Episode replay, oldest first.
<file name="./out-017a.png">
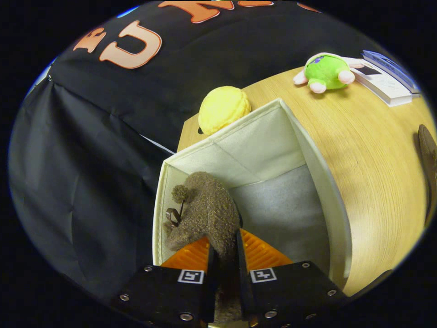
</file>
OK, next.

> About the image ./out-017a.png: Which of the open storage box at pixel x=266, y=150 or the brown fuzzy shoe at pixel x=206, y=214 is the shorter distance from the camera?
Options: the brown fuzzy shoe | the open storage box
the brown fuzzy shoe
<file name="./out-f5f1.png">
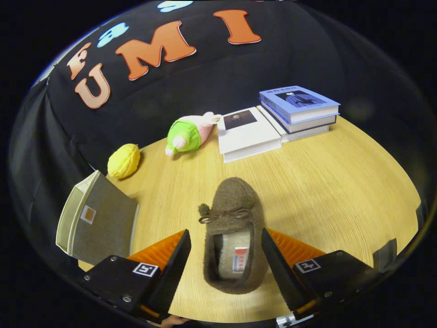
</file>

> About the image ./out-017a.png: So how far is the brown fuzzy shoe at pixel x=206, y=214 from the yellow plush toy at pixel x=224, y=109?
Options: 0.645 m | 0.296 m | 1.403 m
0.296 m
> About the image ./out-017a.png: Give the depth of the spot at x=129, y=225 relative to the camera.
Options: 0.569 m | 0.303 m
0.569 m
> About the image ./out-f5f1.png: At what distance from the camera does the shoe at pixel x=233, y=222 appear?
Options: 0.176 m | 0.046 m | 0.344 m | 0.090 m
0.176 m
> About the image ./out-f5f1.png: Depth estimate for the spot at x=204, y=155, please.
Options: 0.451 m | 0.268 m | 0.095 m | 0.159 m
0.451 m
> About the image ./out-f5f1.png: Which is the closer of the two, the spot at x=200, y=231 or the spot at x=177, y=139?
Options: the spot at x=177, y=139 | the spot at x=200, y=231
the spot at x=200, y=231
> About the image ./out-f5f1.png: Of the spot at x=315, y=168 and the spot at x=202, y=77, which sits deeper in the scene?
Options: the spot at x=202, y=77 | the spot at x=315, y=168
the spot at x=202, y=77
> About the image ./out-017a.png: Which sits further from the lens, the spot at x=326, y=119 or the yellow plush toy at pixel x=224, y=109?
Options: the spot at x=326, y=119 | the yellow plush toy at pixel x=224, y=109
the yellow plush toy at pixel x=224, y=109
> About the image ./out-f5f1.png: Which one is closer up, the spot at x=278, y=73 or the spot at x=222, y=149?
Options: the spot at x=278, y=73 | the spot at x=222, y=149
the spot at x=222, y=149
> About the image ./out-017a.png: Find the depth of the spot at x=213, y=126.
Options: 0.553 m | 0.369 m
0.369 m
